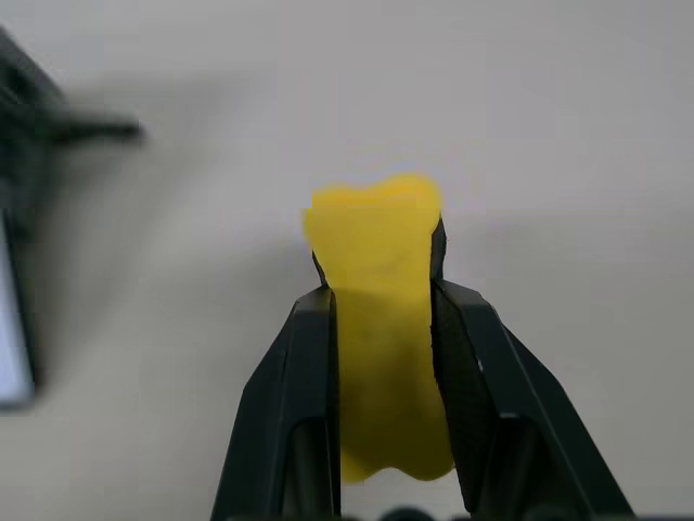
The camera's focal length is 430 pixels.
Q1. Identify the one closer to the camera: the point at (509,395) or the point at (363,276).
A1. point at (509,395)

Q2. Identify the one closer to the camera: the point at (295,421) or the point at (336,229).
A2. point at (295,421)

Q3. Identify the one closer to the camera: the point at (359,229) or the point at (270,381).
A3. point at (270,381)

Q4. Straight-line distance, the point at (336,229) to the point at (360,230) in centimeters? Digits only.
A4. 0.5

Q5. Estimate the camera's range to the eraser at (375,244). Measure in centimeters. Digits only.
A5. 9.3

